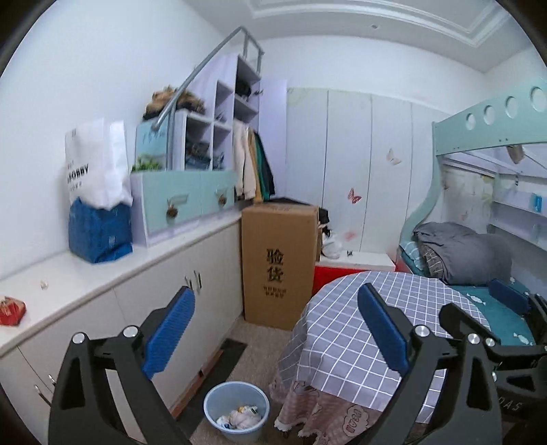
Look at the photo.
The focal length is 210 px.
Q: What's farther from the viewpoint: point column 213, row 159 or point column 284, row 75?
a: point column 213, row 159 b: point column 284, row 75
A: b
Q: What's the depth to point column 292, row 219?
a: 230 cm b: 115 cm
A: b
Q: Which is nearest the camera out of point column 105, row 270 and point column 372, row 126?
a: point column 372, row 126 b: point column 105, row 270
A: b
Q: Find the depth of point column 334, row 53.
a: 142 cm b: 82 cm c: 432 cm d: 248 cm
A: a
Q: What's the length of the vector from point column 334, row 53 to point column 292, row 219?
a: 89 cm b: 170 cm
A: b
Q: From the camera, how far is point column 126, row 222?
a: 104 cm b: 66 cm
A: b
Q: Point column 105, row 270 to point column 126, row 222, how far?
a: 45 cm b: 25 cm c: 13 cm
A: b
